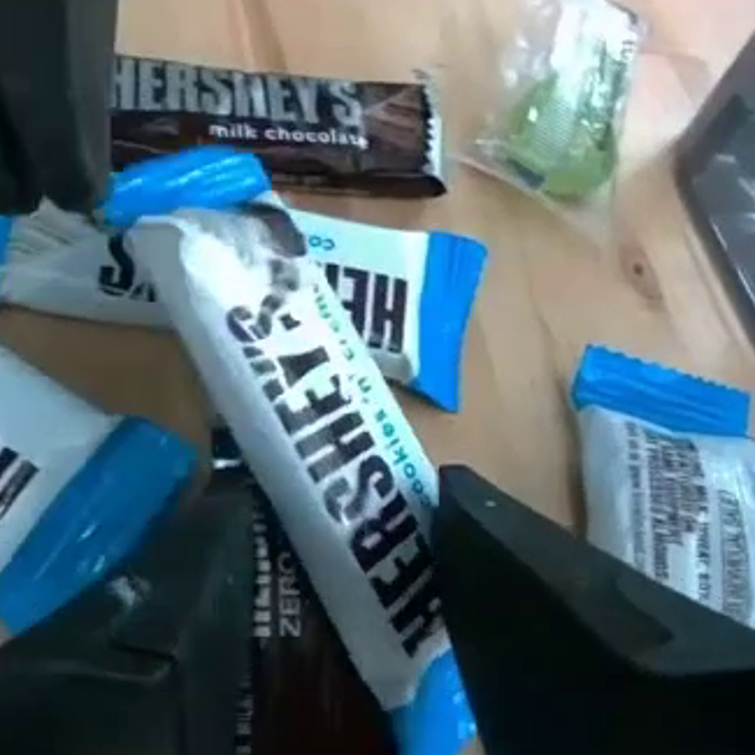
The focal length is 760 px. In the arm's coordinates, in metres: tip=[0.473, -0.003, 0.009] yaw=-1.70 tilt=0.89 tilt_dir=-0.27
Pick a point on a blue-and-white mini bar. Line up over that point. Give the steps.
Blue-and-white mini bar: pixel (326, 514)
Going straight down, the gripper lands at: (358, 507)
Gap right in the picture ~ -0.006 m
Gap up in the picture ~ -0.005 m
Picture right, in the arm's axes = (cos(yaw), sin(yaw)) = (cos(-1.70), sin(-1.70)) = (-0.129, -0.992)
Picture up, in the arm's axes = (-sin(yaw), cos(yaw)) = (0.992, -0.129)
Move = gap right * picture right + gap up * picture up = -0.006 * (-0.129, -0.992) + (-0.005) * (0.992, -0.129) = (-0.004, 0.007) m
Target = tip + move = (0.473, -0.003) + (-0.004, 0.007) = (0.469, 0.004) m
Distance to move = sqrt((-0.004)**2 + 0.007**2) = 0.008 m
Lined up already (within 0.02 m)? 0.008 < 0.02, so yes
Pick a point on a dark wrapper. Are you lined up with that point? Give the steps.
Dark wrapper: pixel (272, 607)
Going straight down, the gripper lands at: (358, 507)
Gap right in the picture ~ -0.012 m
Gap up in the picture ~ -0.015 m
Picture right, in the arm's axes = (cos(yaw), sin(yaw)) = (cos(-1.70), sin(-1.70)) = (-0.129, -0.992)
Picture up, in the arm's axes = (-sin(yaw), cos(yaw)) = (0.992, -0.129)
Move = gap right * picture right + gap up * picture up = -0.012 * (-0.129, -0.992) + (-0.015) * (0.992, -0.129) = (-0.013, 0.014) m
Target = tip + move = (0.473, -0.003) + (-0.013, 0.014) = (0.460, 0.011) m
Distance to move = sqrt((-0.013)**2 + 0.014**2) = 0.019 m
Lined up (within 0.02 m)? 0.019 < 0.02, so yes
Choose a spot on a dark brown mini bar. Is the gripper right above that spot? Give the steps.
Dark brown mini bar: pixel (272, 124)
Going straight down, the gripper lands at: (358, 507)
Gap right in the picture ~ -0.014 m
Gap up in the picture ~ 0.074 m
Picture right, in the arm's axes = (cos(yaw), sin(yaw)) = (cos(-1.70), sin(-1.70)) = (-0.129, -0.992)
Picture up, in the arm's axes = (-sin(yaw), cos(yaw)) = (0.992, -0.129)
Move = gap right * picture right + gap up * picture up = -0.014 * (-0.129, -0.992) + 0.074 * (0.992, -0.129) = (0.075, 0.004) m
Target = tip + move = (0.473, -0.003) + (0.075, 0.004) = (0.548, 0.001) m
Distance to move = sqrt(0.075**2 + 0.004**2) = 0.075 m
Lined up (within 0.02 m)? 0.075 >= 0.02, so no
